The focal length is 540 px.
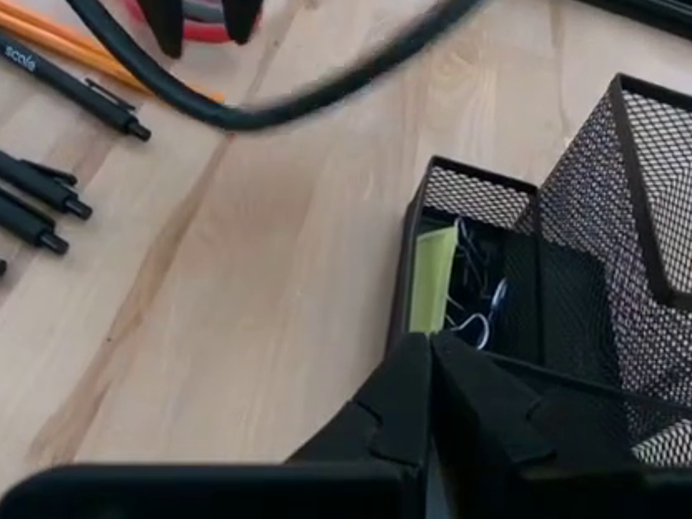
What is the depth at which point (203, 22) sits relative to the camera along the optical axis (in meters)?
0.307

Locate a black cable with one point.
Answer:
[323, 93]

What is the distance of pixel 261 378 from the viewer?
0.201m

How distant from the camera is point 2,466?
0.549ft

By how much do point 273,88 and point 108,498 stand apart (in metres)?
0.287

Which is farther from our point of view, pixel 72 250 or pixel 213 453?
pixel 72 250

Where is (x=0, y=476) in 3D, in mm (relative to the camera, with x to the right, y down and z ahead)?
(-103, 65, 165)

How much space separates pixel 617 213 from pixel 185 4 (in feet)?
0.859

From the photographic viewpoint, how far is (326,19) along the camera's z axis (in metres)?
0.353

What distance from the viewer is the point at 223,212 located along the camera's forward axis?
242mm

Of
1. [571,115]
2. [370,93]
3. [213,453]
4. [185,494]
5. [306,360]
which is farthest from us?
[571,115]

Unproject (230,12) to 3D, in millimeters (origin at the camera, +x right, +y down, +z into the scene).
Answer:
(-52, -112, 246)

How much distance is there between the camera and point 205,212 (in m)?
0.240

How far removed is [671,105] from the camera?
196 mm

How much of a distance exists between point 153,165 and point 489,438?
0.222 meters

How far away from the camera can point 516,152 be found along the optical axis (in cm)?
31.4

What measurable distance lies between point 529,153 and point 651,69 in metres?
0.190

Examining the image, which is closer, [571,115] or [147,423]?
[147,423]
